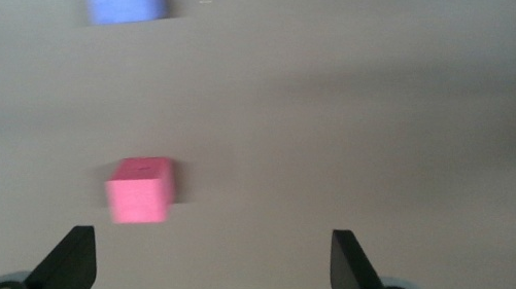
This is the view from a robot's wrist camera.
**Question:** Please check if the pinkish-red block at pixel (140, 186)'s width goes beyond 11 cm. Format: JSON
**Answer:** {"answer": false}

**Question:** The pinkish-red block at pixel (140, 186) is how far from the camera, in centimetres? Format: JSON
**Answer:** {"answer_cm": 47}

